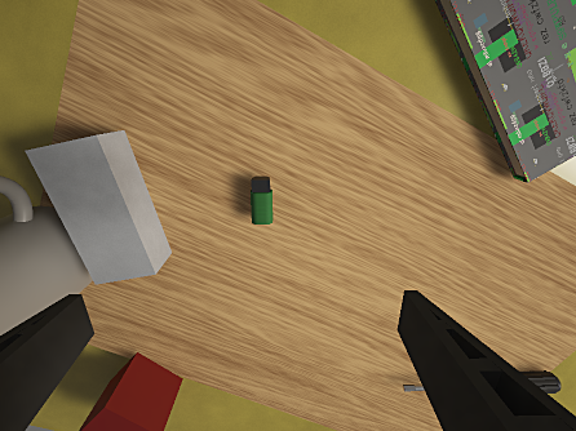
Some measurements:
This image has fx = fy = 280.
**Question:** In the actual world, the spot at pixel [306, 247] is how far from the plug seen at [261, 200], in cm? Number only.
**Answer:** 5.6

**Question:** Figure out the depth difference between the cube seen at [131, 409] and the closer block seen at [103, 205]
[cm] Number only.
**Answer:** 5.0

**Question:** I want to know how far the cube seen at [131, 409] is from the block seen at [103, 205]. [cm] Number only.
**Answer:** 16.9

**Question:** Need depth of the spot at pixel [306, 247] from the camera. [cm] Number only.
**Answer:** 22.2

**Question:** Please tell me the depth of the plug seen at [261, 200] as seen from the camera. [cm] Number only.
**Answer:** 19.3

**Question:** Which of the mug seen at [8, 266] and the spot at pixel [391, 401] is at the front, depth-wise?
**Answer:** mug seen at [8, 266]

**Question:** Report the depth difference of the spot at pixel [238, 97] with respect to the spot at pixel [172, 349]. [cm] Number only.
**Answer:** -8.0

